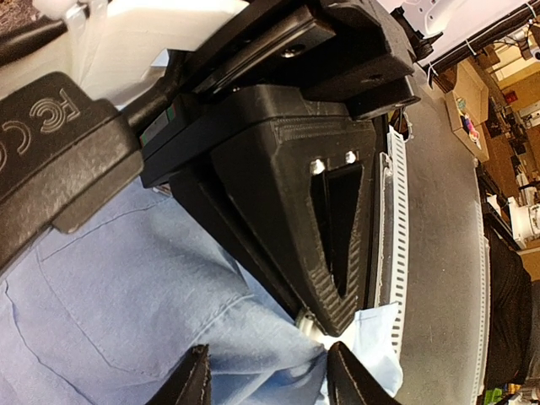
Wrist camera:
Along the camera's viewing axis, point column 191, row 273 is 10.3 cm out.
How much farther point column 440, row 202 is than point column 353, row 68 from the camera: 40.3 cm.
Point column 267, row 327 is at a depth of 8.9 cm.
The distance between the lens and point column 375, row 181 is 37.8 cm.
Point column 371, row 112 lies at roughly 9.2 cm from the camera.
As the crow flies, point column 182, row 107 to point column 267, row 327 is 7.4 cm.
